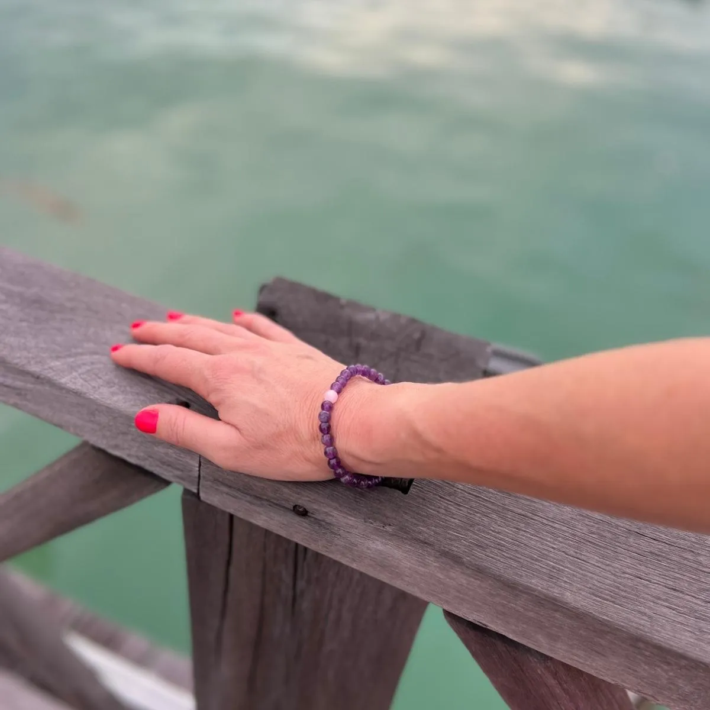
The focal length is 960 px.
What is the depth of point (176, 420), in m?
0.543
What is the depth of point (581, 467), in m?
0.441
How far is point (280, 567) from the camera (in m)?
0.646
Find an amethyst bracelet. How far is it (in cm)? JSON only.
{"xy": [328, 433], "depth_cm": 51.6}
